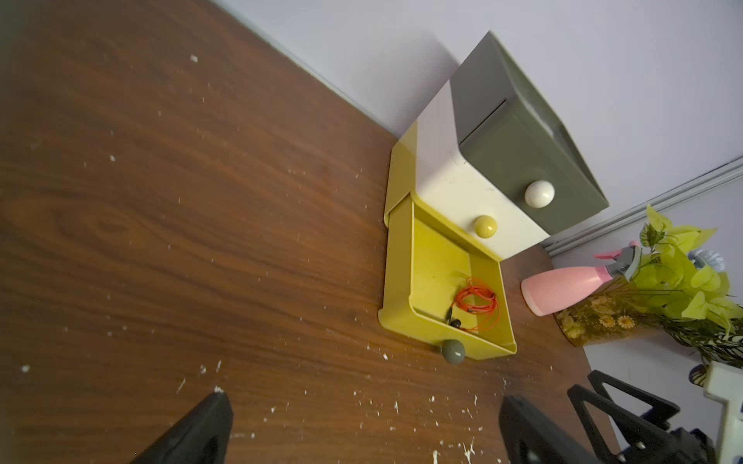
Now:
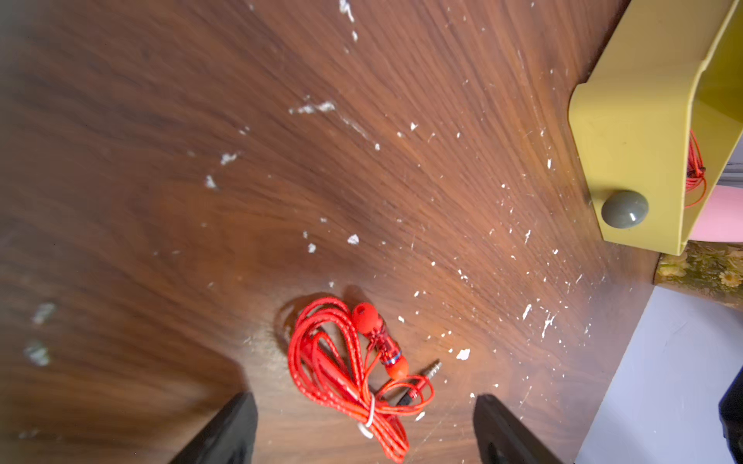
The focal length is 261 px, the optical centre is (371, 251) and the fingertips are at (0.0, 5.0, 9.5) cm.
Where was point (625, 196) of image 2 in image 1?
[448, 344]
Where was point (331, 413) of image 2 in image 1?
out of view
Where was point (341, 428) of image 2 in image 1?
out of view
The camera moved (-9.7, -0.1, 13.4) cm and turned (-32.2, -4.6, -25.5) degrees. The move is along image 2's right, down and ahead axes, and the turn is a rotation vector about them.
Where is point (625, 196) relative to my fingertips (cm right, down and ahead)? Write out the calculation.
In image 1: (448, 344)
Lens distortion: small
Without the rotation = (448, 344) rotated by (32.2, 4.6, 25.5) degrees = (451, 226)
Parallax in x = 451 - 625 = -174 px
Pixels from centre = 451 - 371 = 80 px
Depth = (focal length × move right - pixels from centre × move ahead) / parallax = (261 × (-9.7) - 80 × 13.4) / (-174) = (-2531.7 - 1072) / (-174) = -3603.7 / (-174) = 20.7 cm
Right of the camera ≈ 20.1 cm
Down from the camera ≈ -4.2 cm
Offset = (right, down, depth) - fingertips = (20.1, -4.2, 20.7) - (0.0, 5.0, 9.5) = (20.1, -9.2, 11.2) cm
Between the fingers? no
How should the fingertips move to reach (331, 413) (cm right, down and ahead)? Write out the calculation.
In image 1: out of view, so can't triangulate
Depth ≈ 12.5 cm
Right of the camera ≈ -1.9 cm
Down from the camera ≈ 7.2 cm
Offset = (right, down, depth) - fingertips = (-1.9, 7.2, 12.5) - (0.0, 5.0, 9.5) = (-1.9, 2.2, 3.0) cm
Between the fingers? no
